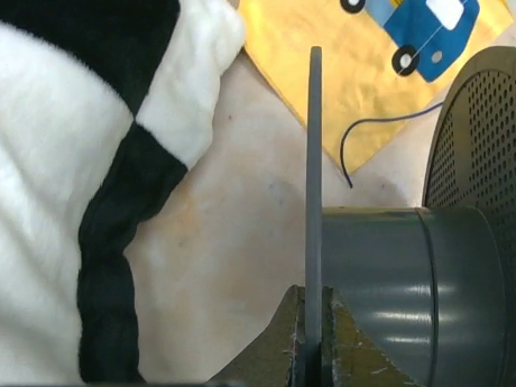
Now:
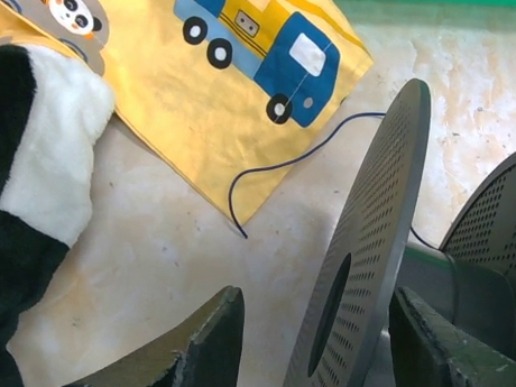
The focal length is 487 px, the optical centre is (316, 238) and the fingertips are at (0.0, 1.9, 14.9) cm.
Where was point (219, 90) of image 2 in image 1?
[346, 35]
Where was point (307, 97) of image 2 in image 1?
[437, 50]
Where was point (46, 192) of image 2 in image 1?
[176, 113]
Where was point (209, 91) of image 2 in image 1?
[336, 35]
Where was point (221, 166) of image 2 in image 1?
[337, 113]
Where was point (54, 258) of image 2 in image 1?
[174, 177]
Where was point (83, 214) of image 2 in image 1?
[204, 140]
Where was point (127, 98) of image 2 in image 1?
[256, 34]
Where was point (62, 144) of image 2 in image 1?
[194, 70]
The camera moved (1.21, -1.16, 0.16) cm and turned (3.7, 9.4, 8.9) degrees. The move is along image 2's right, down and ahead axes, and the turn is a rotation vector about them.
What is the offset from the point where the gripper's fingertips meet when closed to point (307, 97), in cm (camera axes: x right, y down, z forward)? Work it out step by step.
Same point in image 1: (437, 50)
Lens distortion: small
Without the rotation = (437, 50) rotated by (-3.7, -9.4, -8.9) degrees = (327, 79)
Shift in x = 327 - 307 = 20 px
Pixels from centre = 327 - 316 = 11 px
Depth = (focal length * move right - pixels from centre * move ahead) / shift = (487 * 1.21 - 11 * 0.16) / 20 = (589.27 - 1.76) / 20 = 587.51 / 20 = 29.4 cm
Right of the camera = (x - centre x) * depth / focal length = (307 - 316) * 29.4 / 487 = -0.5 cm
Down from the camera = (y - centre y) * depth / focal length = (97 - 238) * 29.4 / 487 = -8.5 cm
From the fingertips = (right, down, depth) - fingertips = (-0.5, -8.5, 29.4) - (0.0, 1.9, 14.9) = (-0.5, -10.4, 14.5) cm
Is that point where the fingertips would close? no
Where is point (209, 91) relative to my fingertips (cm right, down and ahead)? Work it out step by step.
Same point in image 1: (336, 35)
Lens distortion: small
Without the rotation = (336, 35) rotated by (-3.7, -9.4, -8.9) degrees = (228, 74)
Shift in x = 228 - 209 = 19 px
Pixels from centre = 228 - 316 = -88 px
Depth = (focal length * move right - pixels from centre * move ahead) / shift = (487 * 1.21 - (-88) * 0.16) / 19 = (589.27 - (-14.08)) / 19 = 603.35 / 19 = 31.8 cm
Right of the camera = (x - centre x) * depth / focal length = (209 - 316) * 31.8 / 487 = -7.0 cm
Down from the camera = (y - centre y) * depth / focal length = (91 - 238) * 31.8 / 487 = -9.6 cm
From the fingertips = (right, down, depth) - fingertips = (-7.0, -9.6, 31.8) - (0.0, 1.9, 14.9) = (-7.0, -11.5, 16.9) cm
Is that point where the fingertips would close? no
